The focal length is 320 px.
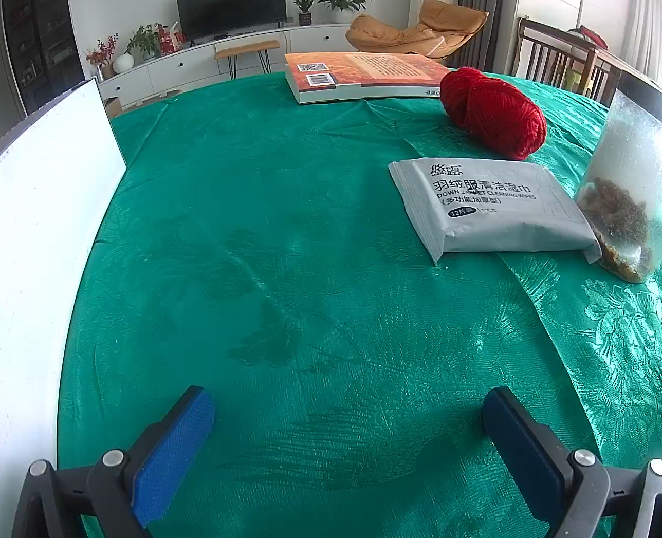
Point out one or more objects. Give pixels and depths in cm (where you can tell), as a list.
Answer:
- green tablecloth [290,280]: 14.2 cm
- white board [8,274]

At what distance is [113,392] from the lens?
107mm

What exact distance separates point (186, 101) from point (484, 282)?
41.5cm

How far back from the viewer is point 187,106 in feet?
1.097

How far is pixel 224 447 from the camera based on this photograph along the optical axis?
9.4 centimetres

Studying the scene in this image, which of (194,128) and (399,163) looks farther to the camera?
(194,128)

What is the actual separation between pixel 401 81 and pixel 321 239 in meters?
0.238

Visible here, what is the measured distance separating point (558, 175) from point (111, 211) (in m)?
0.355

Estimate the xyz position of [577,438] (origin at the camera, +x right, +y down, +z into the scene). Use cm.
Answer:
(9.8, 6.5, 8.4)

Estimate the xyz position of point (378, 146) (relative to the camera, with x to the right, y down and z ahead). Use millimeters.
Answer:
(34, -93, 223)

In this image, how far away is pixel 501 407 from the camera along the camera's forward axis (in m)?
0.083

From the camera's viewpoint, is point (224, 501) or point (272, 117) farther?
point (272, 117)

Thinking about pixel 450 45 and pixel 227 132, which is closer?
pixel 227 132

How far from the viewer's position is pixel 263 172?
0.205 meters

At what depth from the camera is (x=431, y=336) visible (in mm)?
121

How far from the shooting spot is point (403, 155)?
0.214m

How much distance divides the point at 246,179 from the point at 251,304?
103 mm

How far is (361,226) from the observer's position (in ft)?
0.538
